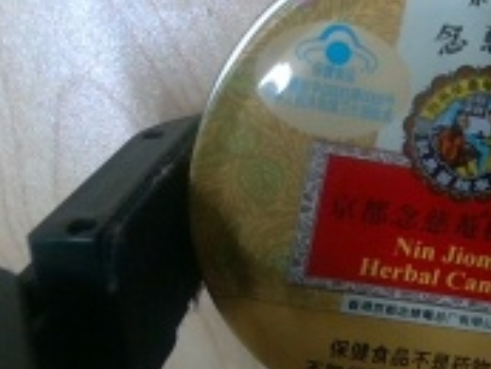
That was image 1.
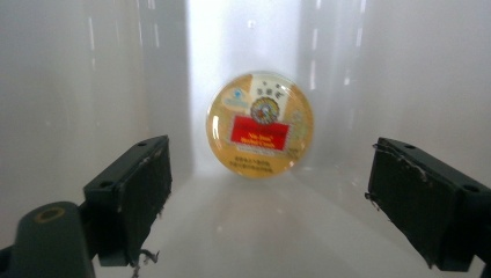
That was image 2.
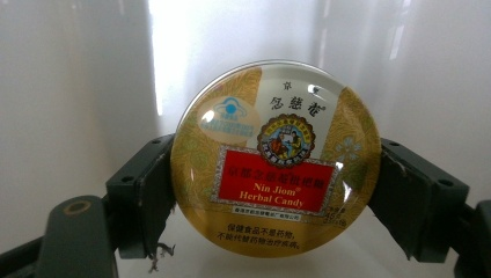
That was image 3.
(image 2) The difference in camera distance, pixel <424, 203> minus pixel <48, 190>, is -4.8 inches.
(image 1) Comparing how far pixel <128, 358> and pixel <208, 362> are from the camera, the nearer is pixel <128, 358>.
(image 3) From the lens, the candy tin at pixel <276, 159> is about 2.9 inches away.
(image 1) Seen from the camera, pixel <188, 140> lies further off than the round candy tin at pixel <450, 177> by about 0.9 inches.
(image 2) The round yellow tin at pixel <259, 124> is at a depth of 7.2 inches.
